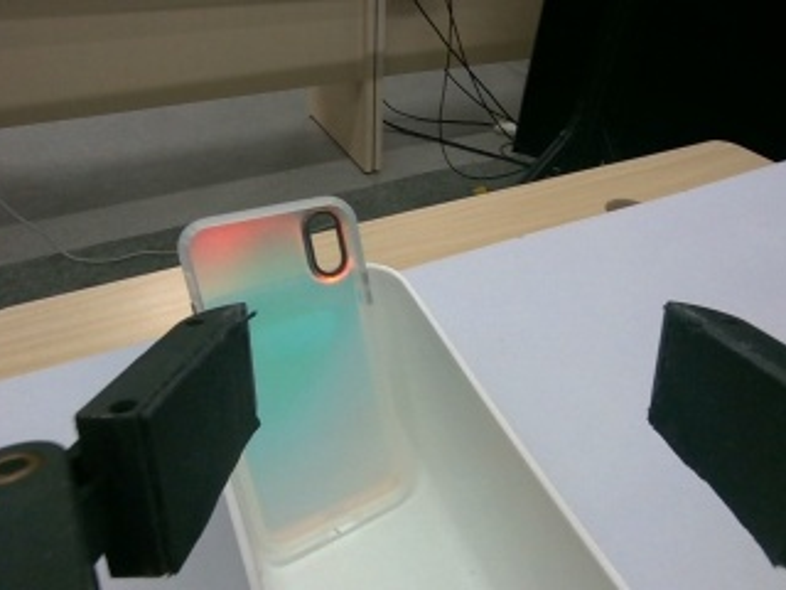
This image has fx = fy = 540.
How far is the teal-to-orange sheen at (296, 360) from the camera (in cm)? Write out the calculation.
Real size ≈ 15.3 cm
Endpoints: (261, 207), (336, 530)
Size in the image = √((336 − 261)² + (530 − 207)²) = 332 px
Depth = focal length × real size / size in the image = 540 × 15.3 / 332 = 24.9 cm
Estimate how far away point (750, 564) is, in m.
0.248
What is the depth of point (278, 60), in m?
1.482
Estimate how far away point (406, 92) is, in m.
2.338
